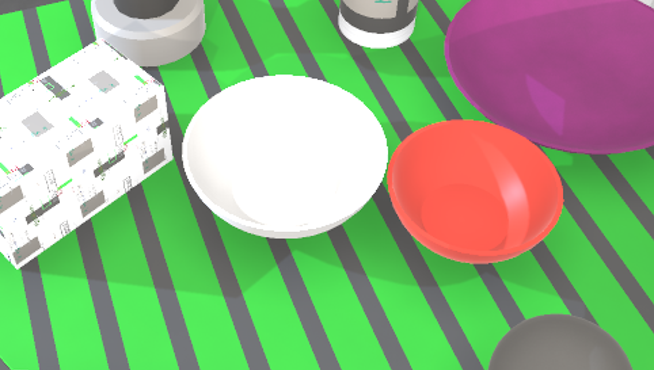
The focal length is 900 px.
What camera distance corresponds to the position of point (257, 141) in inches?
24.09

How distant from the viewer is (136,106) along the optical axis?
54.3 centimetres

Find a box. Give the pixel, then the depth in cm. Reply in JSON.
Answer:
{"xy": [57, 149], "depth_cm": 51.5}

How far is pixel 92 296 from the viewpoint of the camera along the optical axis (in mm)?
539

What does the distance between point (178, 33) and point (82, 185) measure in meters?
0.15

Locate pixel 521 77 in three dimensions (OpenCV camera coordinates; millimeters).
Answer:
(140, -78, 667)

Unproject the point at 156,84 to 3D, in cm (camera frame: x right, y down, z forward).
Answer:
(-10.6, -6.2, 55.2)

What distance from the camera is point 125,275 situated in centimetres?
55.0

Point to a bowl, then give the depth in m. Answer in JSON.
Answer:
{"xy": [574, 67], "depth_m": 0.676}

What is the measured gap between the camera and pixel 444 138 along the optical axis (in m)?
0.59

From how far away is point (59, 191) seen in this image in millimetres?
534

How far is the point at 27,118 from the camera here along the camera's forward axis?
0.53 metres

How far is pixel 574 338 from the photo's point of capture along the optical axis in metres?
0.46
